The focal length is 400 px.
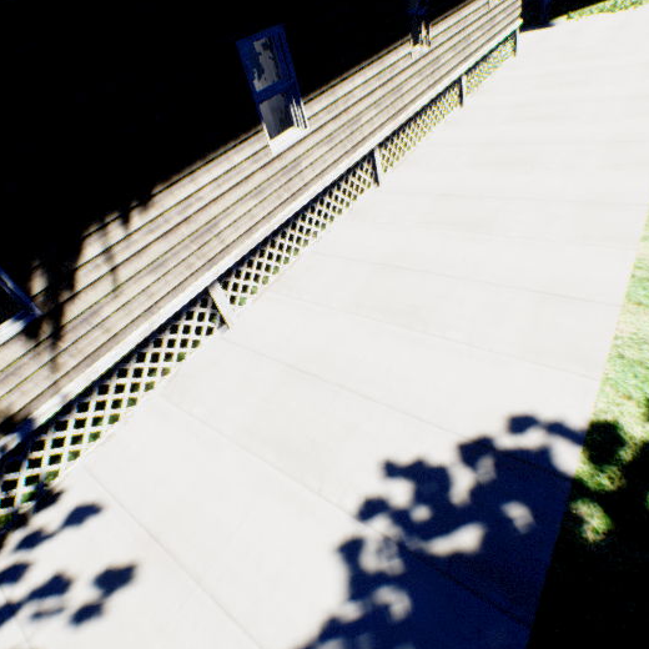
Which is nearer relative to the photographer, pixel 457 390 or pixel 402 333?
pixel 457 390

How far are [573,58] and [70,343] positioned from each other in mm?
16005

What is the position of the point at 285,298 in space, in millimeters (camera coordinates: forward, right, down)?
(6791, -682, -446)

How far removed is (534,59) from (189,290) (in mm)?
14766

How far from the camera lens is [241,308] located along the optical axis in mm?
6725

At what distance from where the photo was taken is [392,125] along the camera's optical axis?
28.7ft

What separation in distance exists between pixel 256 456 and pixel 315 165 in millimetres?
5134

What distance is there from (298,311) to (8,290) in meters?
3.73

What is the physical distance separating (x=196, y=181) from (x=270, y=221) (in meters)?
1.54

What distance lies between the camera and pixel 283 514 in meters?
4.08

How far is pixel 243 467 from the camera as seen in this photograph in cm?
458

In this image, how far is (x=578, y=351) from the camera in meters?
4.65

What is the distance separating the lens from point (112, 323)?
4937 mm

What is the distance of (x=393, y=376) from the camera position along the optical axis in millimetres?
5022

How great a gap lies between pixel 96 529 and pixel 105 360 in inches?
74.7

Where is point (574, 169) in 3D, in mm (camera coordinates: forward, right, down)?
(7603, 4738, -2961)

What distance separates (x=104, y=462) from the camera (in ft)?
16.8

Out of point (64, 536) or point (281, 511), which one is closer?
point (281, 511)

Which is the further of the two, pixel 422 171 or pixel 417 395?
pixel 422 171

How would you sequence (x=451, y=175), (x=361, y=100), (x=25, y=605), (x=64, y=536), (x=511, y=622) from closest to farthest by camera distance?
1. (x=511, y=622)
2. (x=25, y=605)
3. (x=64, y=536)
4. (x=361, y=100)
5. (x=451, y=175)

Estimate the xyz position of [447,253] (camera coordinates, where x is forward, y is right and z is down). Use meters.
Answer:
(6.61, 2.02, -1.17)

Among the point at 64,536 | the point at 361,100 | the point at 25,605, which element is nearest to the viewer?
the point at 25,605

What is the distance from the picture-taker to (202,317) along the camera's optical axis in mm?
6990
